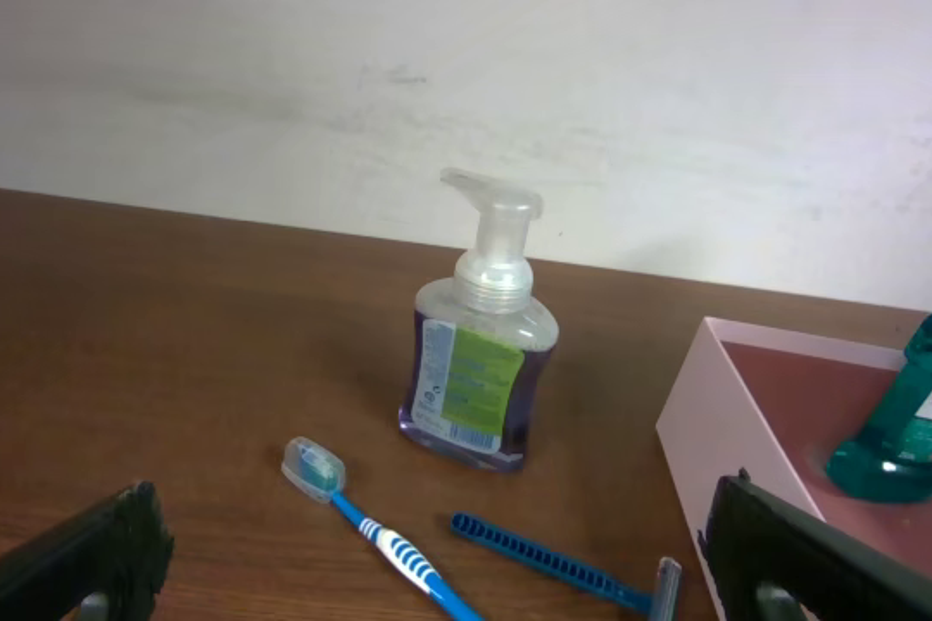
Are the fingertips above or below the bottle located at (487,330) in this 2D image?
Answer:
below
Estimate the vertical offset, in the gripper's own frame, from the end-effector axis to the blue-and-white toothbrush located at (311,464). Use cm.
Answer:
down 13.4
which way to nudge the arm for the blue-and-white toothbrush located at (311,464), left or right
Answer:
left
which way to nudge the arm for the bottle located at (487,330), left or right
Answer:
right
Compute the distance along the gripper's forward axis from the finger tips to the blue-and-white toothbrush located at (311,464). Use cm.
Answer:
16.3
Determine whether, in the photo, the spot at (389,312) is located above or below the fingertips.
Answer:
above
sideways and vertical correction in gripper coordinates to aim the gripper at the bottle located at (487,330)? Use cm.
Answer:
right 2.4, down 6.5
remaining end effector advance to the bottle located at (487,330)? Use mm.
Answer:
186
